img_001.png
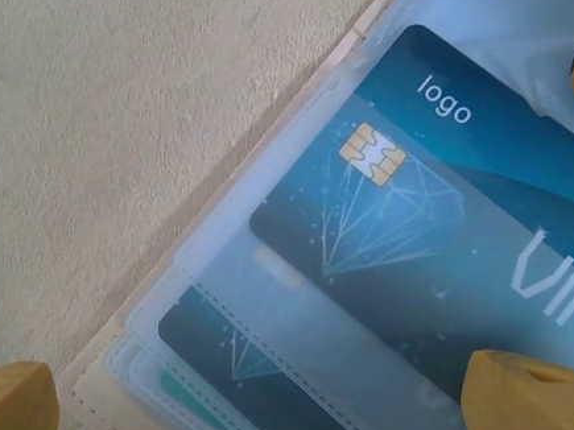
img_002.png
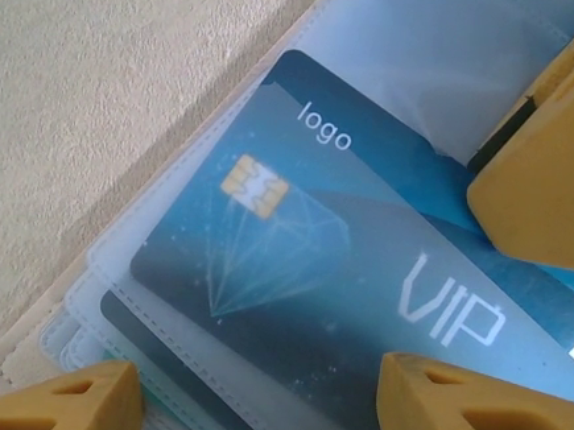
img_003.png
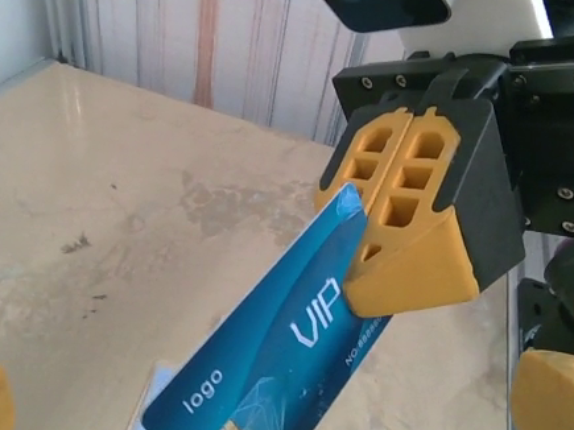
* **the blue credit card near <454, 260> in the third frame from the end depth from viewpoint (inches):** 4
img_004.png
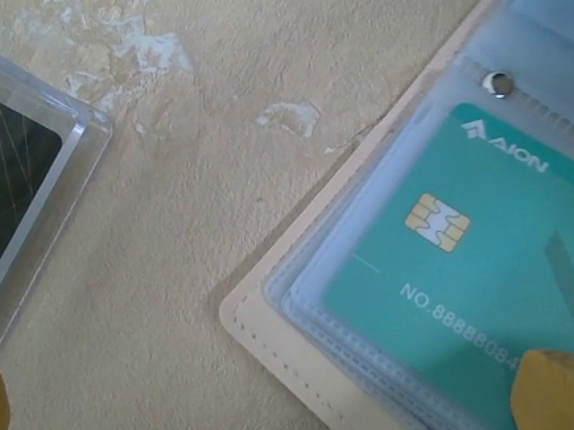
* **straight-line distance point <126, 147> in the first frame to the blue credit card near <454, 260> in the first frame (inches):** 3
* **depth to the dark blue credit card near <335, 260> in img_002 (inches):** 4
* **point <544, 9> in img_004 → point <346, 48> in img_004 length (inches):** 2
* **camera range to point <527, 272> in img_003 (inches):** 24
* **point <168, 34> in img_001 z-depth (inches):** 5
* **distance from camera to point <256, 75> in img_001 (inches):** 5
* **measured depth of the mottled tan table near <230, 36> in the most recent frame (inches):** 5
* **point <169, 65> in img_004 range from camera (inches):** 5
